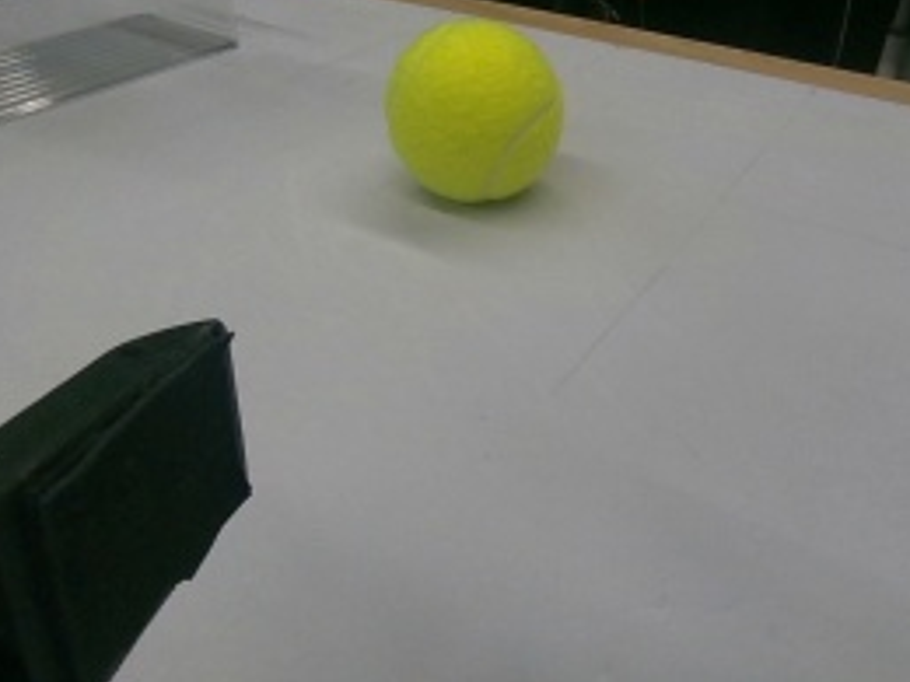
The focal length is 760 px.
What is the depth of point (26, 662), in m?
0.056
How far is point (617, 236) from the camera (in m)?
0.281
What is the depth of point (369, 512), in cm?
17.8
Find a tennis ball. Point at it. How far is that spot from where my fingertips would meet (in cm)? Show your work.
Where the fingertips would meet: at (608, 369), depth ≈ 11.2 cm
Tennis ball: at (474, 106), depth ≈ 25.5 cm
Ahead = object depth - fingertip depth = 25.5 - 11.2 = 14.3 cm
Right of the fingertips ≈ -3.4 cm
Down from the fingertips ≈ -8.0 cm
Straight-line distance = sqrt(ahead^2 + right^2 + down^2) = sqrt(14.3^2 + (-3.4)^2 + (-8.0)^2) = 16.7 cm
